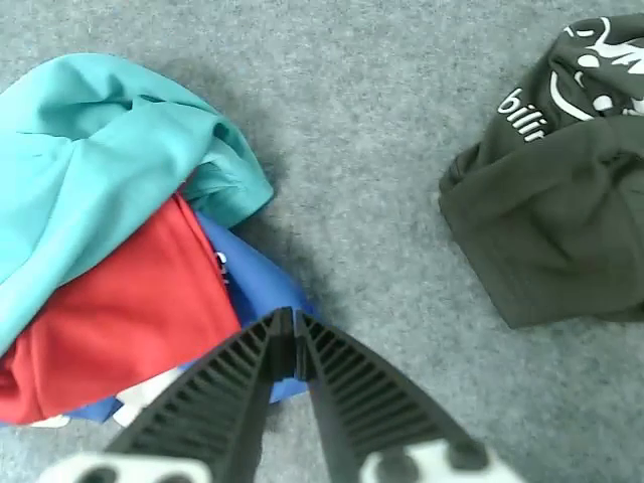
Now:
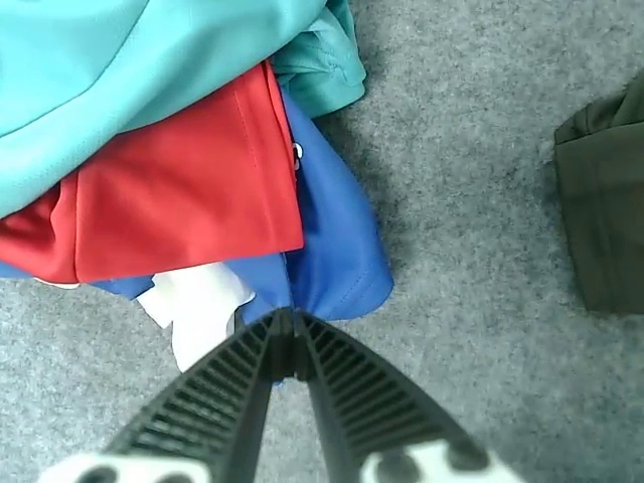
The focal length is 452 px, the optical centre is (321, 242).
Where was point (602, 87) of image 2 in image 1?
[466, 137]
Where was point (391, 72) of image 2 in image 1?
[292, 170]
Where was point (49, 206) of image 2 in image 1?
[10, 361]
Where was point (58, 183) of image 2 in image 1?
[16, 340]
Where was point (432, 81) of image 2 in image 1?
[327, 168]
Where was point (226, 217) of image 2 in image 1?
[167, 330]
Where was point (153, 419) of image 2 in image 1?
on the gripper
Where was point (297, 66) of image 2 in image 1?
[208, 189]
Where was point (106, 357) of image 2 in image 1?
hidden
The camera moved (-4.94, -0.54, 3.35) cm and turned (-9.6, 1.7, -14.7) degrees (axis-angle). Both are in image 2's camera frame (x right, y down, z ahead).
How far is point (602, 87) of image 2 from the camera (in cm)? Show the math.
In image 1: (466, 137)
Lens distortion: small
With the camera's turn undone = (466, 137) rotated by (9.6, -1.7, 14.7) degrees = (490, 97)
Disparity in x = 490 − 602 = -112 px
Pixels from centre = 490 − 321 = 169 px
Depth = (focal length × move right − pixels from centre × move ahead) ÷ disparity = (452 × (-4.94) − 169 × 3.35) ÷ (-112) = (-2232.88 − 566.15) ÷ (-112) = -2799.03 ÷ (-112) = 25.0 cm
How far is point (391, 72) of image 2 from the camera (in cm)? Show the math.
In image 1: (292, 170)
Lens distortion: small
With the camera's turn undone = (292, 170) rotated by (9.6, -1.7, 14.7) degrees = (307, 83)
Disparity in x = 307 − 391 = -84 px
Pixels from centre = 307 − 321 = -14 px
Depth = (focal length × move right − pixels from centre × move ahead) ÷ disparity = (452 × (-4.94) − (-14) × 3.35) ÷ (-84) = (-2232.88 − (-46.9)) ÷ (-84) = -2185.98 ÷ (-84) = 26.0 cm
